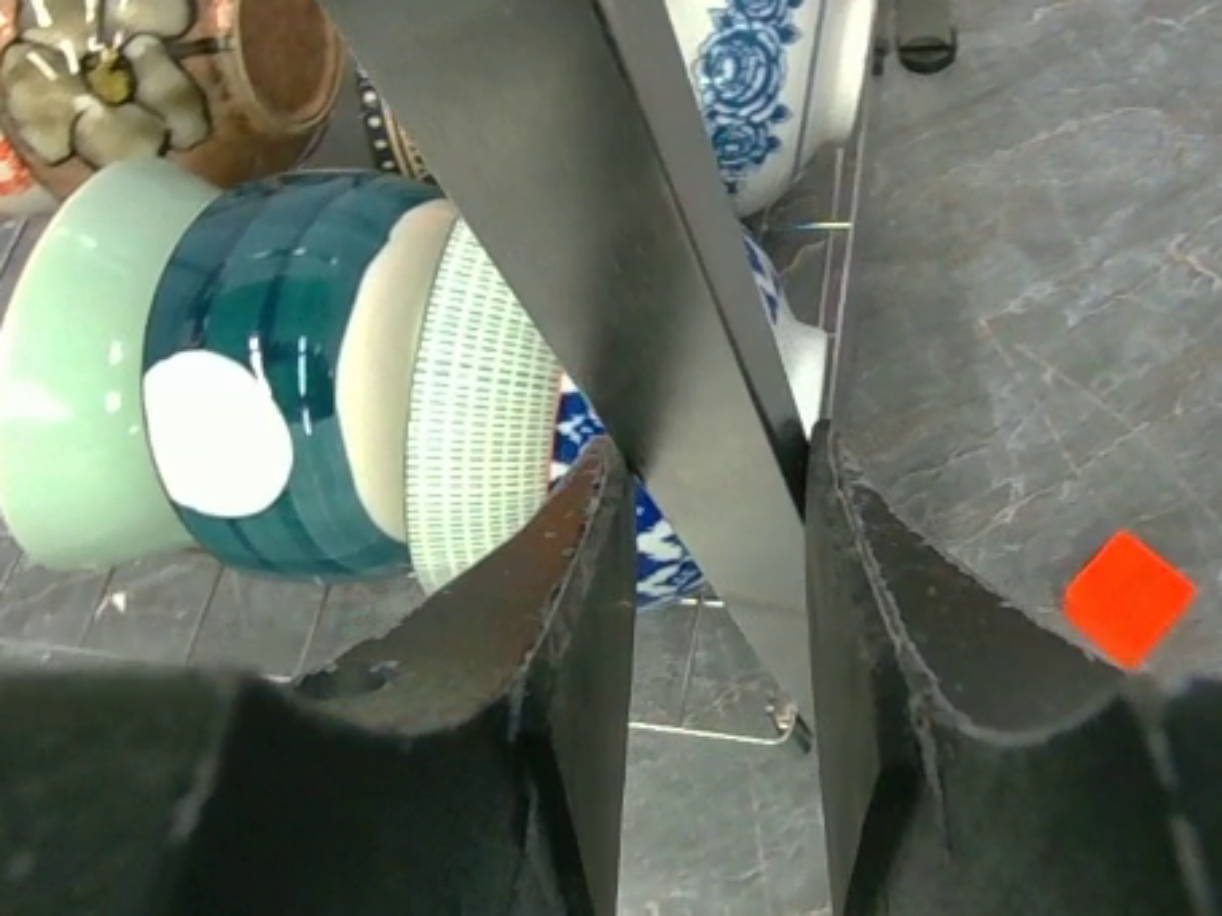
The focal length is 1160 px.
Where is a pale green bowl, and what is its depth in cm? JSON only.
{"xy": [73, 471], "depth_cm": 27.5}
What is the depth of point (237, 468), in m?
0.266
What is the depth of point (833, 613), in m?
0.111
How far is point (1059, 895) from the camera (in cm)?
4.6
